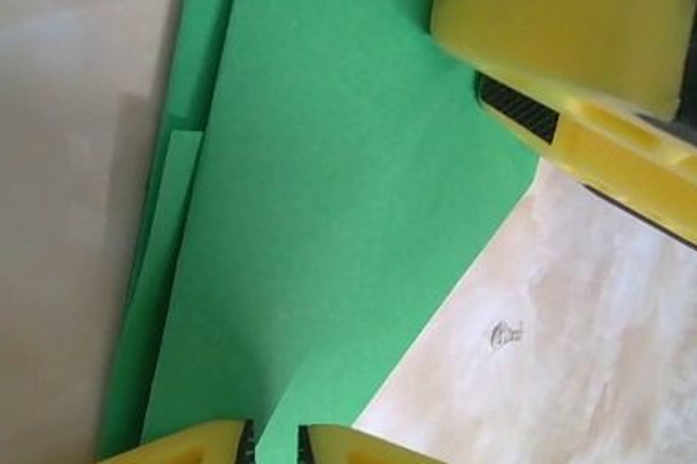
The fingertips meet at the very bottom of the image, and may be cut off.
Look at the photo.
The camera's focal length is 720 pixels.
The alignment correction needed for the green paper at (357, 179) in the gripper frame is 0 in right and 1 in up.
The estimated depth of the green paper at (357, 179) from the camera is 4 in.
